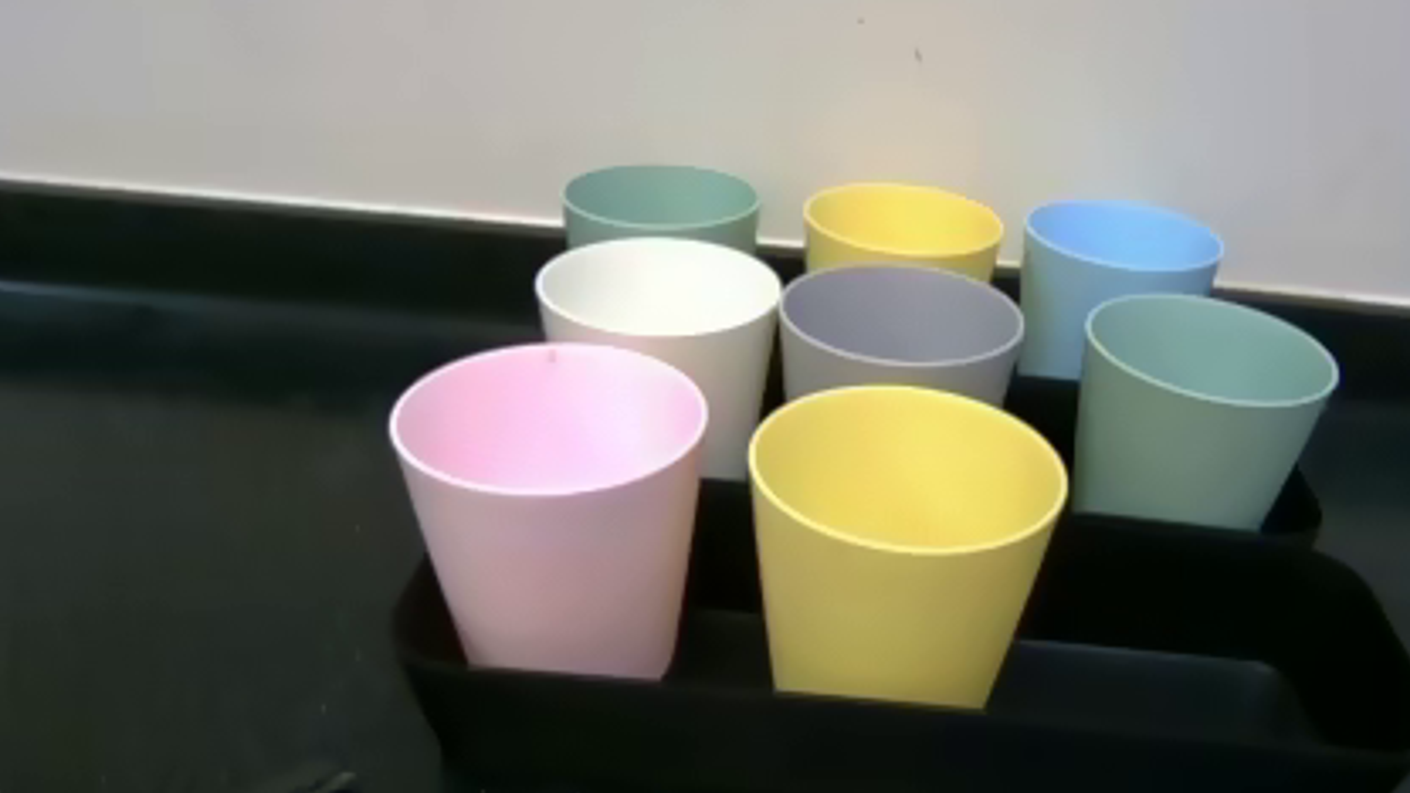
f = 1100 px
Input: If this photo were rotated a full 360 degrees, would the yellow cup at <906, 479> end up to the right or left of the pale pink cup at <544, 432>?
Output: Right.
Input: If the yellow cup at <906, 479> is to end up where the pale pink cup at <544, 432> is now, must it go left or right in the camera view?
Output: Left.
